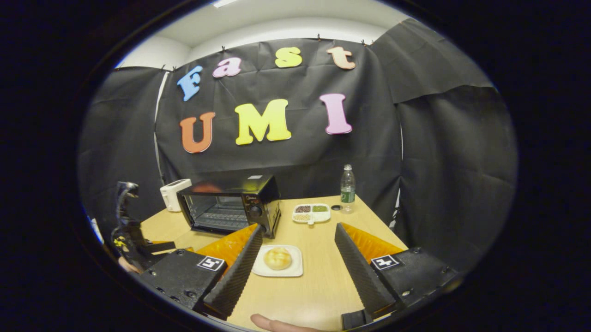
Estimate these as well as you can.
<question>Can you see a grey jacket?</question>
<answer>nope</answer>
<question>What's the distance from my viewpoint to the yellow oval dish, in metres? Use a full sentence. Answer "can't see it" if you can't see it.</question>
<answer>can't see it</answer>
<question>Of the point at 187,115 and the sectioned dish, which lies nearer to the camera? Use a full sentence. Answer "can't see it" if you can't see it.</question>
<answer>Between the point at 187,115 and the sectioned dish, the one closer to the camera is the sectioned dish.</answer>
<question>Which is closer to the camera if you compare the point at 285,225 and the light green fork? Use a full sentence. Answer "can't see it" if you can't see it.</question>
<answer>can't see it</answer>
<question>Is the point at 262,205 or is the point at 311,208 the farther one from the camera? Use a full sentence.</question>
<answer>Of the pair the point at 262,205 and the point at 311,208, the one farther out is the point at 311,208.</answer>
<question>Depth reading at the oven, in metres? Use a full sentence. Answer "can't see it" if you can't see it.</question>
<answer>From the lens, the oven is about 0.631m away.</answer>
